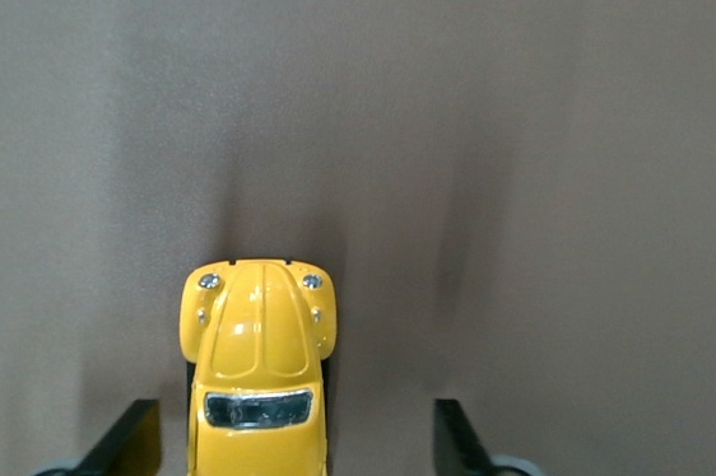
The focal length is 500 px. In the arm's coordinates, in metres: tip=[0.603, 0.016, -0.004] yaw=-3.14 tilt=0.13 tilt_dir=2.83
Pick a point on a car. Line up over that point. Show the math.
Car: at (255, 397)
Going straight down, the gripper lands at: (297, 410)
Error right in the image ≈ -0.012 m
Error up in the image ≈ 0.023 m
Image right, in the arm's axes = (cos(yaw), sin(yaw)) = (cos(-3.14), sin(-3.14)) = (-1.000, -0.002)
Image up, in the arm's axes = (-sin(yaw), cos(yaw)) = (0.002, -1.000)
Move = error right × image right + error up × image up = -0.012 × (-1.000, -0.002) + 0.023 × (0.002, -1.000) = (0.012, -0.023) m
New position = tip + move = (0.603, 0.016) + (0.012, -0.023) = (0.615, -0.007) m
Length of the move = √(0.012² + (-0.023)²) = 0.026 m
Lined up before moving (within 0.02 m)? 0.026 ≥ 0.02, so no
